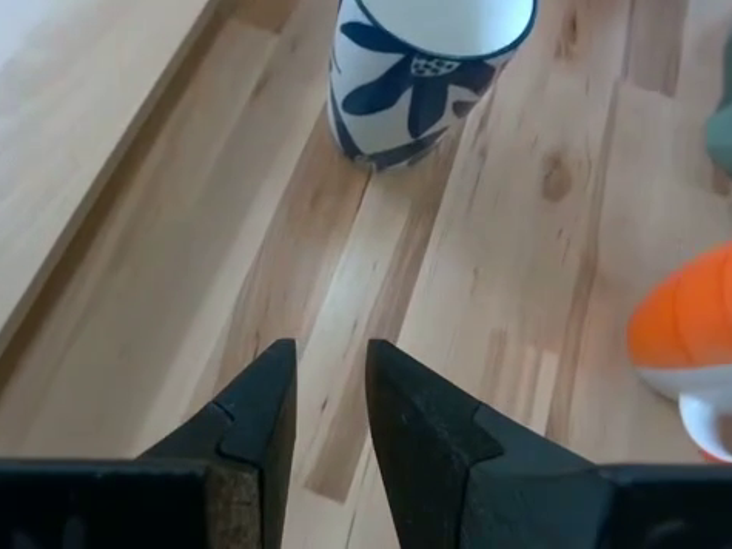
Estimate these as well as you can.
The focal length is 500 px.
(1) Hit the white handle sideways toward the farthest side edge of the frame. Which way is that, right or left?
Solution: left
(2) Which side edge of the image does the orange mug at (705, 330) manage to be nearer to than the leaf-patterned mug at (423, 45), left or right?
Solution: right
(3) Suppose someone rolled the white handle directly at the leaf-patterned mug at (423, 45). Would it head toward the left or right of the photo?
Solution: left
(4) To bring the orange mug at (705, 330) to the middle of the view, should the image content be dragged left or right?
Solution: left
